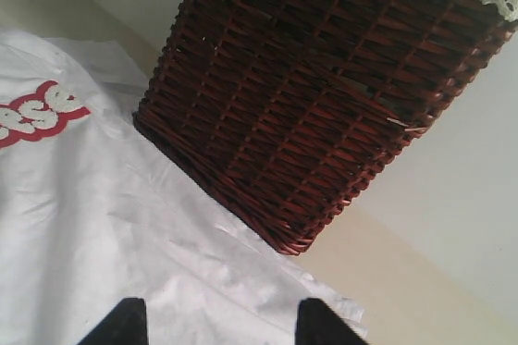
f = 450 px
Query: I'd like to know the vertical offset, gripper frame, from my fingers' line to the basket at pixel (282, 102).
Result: Up: 0.007 m
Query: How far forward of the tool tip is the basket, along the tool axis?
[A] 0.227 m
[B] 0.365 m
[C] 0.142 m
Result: [B]
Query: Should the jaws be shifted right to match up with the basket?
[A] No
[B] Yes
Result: [B]
